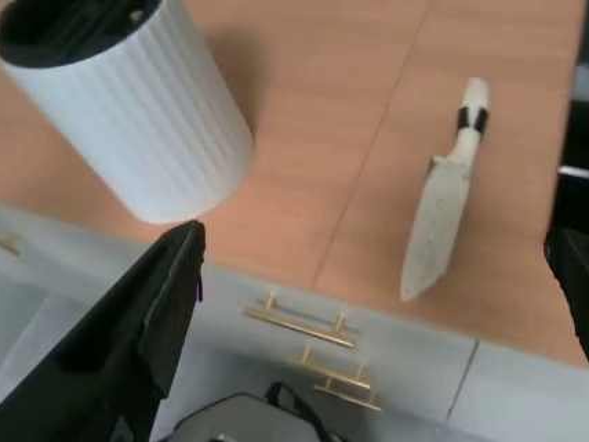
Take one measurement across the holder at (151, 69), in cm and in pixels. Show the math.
Actual size ≈ 13.2 cm
Endpoints: (70, 142), (196, 30)
Size in the image = √((196 − 70)² + (142 − 30)²) = 169 px
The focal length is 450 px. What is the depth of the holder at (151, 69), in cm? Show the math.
Depth = focal length × actual size / size in the image = 450 × 13.2 / 169 = 35.1 cm
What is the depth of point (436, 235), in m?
0.424
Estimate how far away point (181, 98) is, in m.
0.360
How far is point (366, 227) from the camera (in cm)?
45.0
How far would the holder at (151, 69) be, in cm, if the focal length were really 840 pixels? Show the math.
Depth = focal length × actual size / size in the image = 840 × 13.2 / 169 = 65.6 cm
